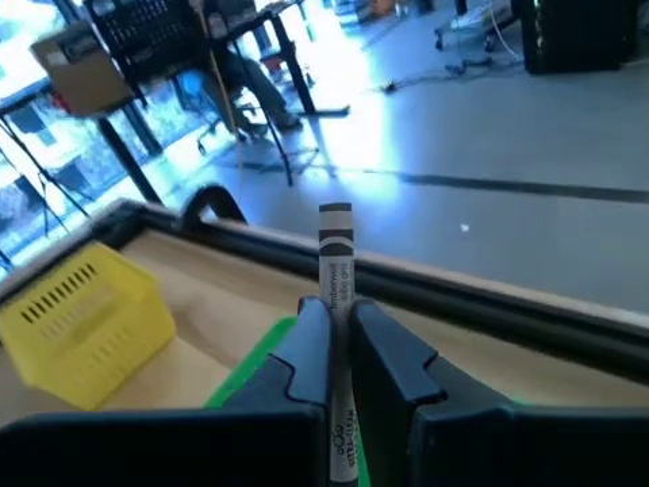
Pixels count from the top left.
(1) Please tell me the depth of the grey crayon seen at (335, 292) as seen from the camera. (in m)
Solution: Approximately 0.10 m.
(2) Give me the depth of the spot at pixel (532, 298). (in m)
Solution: Approximately 0.26 m.
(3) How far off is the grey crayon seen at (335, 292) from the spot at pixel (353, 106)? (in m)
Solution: Approximately 3.20 m.
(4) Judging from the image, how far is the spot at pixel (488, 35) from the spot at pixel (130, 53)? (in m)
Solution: Approximately 2.44 m.
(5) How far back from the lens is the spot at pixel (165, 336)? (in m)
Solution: Approximately 0.35 m.
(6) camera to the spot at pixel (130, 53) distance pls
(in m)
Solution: Approximately 1.89 m.
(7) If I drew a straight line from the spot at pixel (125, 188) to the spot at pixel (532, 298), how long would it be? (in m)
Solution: Approximately 3.22 m.
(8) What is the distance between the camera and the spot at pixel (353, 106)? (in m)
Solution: Approximately 3.14 m.
